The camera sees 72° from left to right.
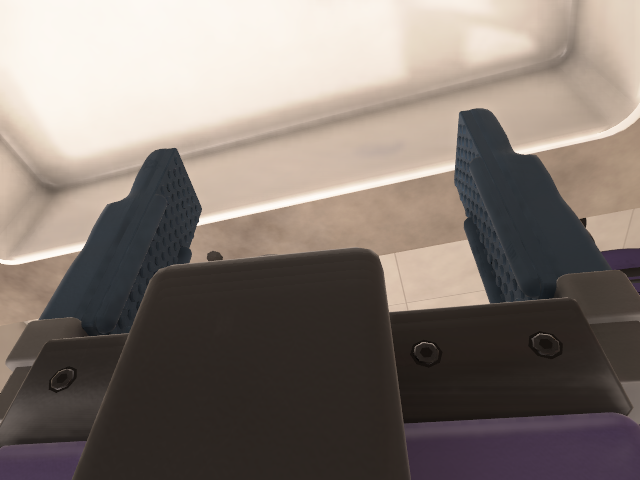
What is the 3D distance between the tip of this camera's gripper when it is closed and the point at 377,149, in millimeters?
260

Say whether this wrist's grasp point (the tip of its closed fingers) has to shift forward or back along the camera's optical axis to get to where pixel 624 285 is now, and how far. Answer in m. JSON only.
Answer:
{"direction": "back", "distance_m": 0.074}

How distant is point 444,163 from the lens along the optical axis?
0.365 metres

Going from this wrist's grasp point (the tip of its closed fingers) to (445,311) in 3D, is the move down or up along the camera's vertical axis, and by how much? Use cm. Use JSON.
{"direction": "down", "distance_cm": 3.9}

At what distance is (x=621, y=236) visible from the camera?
173.6 cm

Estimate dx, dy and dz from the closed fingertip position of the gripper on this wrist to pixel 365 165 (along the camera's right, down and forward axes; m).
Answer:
(0.041, -0.040, 0.236)

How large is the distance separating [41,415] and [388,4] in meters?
0.414

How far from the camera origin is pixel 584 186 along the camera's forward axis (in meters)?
0.535

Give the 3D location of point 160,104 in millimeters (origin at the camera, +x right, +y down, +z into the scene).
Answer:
(-167, -142, 460)

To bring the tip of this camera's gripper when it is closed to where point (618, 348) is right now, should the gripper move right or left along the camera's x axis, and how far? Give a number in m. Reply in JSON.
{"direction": "right", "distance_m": 0.051}

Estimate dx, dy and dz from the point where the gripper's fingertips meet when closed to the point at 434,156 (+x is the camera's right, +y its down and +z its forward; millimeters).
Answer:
(98, -44, 217)

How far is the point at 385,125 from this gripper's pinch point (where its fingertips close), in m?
0.295

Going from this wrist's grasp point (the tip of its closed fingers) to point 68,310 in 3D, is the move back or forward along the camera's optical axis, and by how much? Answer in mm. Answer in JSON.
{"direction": "back", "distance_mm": 56}

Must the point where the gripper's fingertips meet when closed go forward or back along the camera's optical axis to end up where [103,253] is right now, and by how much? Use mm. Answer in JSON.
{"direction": "back", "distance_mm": 43}

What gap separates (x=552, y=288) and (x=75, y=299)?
104mm

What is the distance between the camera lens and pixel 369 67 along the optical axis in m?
0.431

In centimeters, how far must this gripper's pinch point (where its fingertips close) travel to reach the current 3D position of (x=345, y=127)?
30.8

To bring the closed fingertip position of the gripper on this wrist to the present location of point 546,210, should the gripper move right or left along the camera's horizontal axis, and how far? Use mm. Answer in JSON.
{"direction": "right", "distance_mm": 52}

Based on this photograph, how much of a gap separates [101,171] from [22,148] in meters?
0.085

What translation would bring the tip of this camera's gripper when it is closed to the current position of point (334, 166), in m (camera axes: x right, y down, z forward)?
(0.014, -0.041, 0.248)
